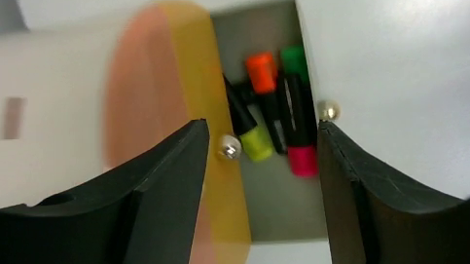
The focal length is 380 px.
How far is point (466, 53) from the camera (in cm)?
37.8
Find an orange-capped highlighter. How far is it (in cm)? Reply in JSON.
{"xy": [260, 65], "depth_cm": 35.9}
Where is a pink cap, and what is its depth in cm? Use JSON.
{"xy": [304, 161], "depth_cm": 36.7}
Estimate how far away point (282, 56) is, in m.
0.355
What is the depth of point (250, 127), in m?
0.380
